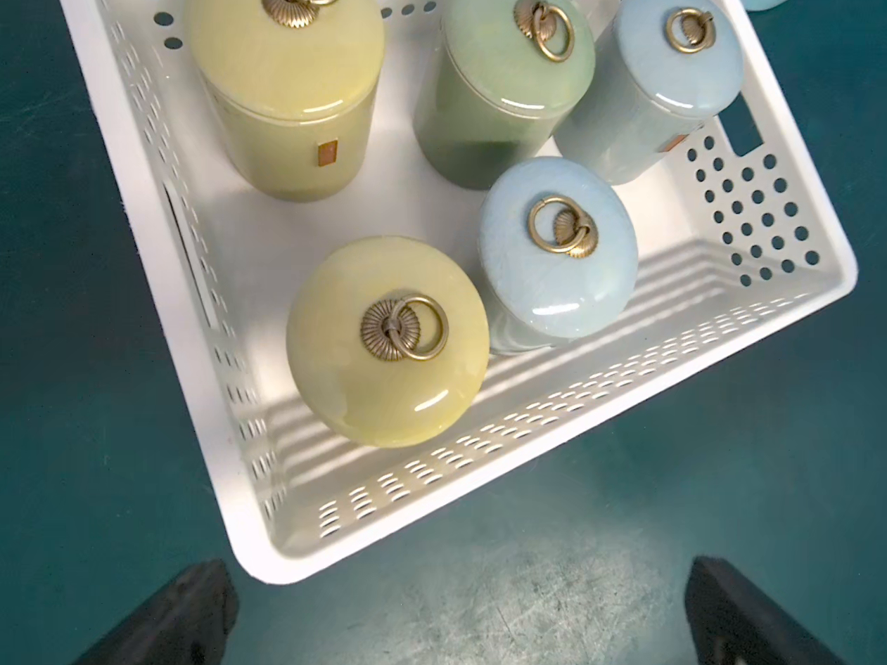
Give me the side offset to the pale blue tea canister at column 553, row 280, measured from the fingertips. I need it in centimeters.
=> right 3.8
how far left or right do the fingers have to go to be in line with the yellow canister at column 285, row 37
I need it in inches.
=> left 2.7
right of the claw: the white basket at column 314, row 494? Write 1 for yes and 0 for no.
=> 0
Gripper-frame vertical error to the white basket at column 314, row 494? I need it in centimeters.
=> down 10.0
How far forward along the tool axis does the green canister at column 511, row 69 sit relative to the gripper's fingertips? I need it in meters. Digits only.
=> 0.174
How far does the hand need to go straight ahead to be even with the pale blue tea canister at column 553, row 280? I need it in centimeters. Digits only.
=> 11.8
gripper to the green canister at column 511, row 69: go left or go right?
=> right
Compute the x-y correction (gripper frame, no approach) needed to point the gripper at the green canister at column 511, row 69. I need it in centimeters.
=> right 2.2, then up 7.8
